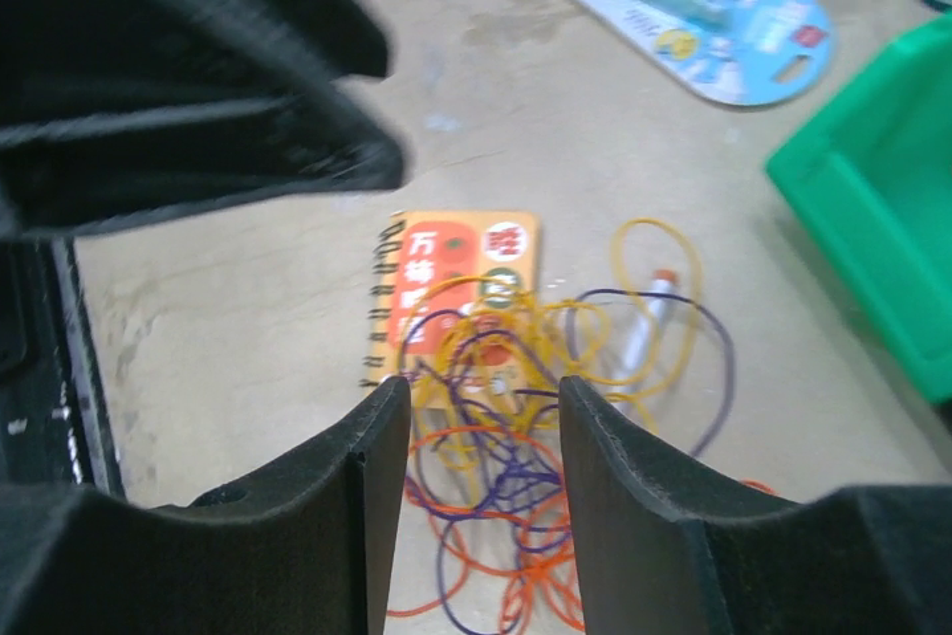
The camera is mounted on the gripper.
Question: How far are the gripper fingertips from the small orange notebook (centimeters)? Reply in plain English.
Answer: Straight-line range from the fingertips to the small orange notebook: 16.3 cm.

